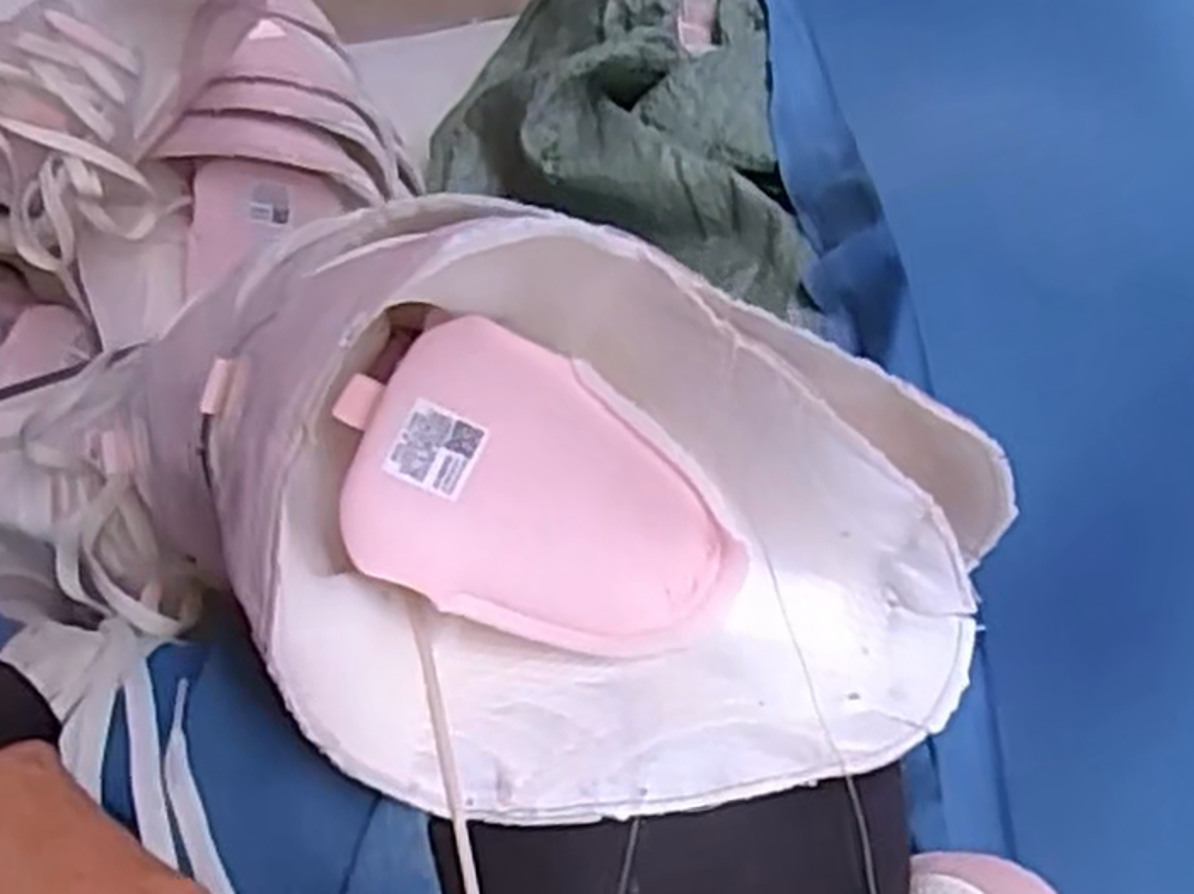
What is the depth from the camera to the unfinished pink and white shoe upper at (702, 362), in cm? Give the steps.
Edges: (153, 510), (1016, 510)
Actual size parallel to the image plane ≈ 23.9 cm
Apparent size = 1016 - 153 = 863 px
Focal length ≈ 1200 px
Depth = focal length * actual size / apparent size = 1200 * 23.9 / 863 = 33.2 cm
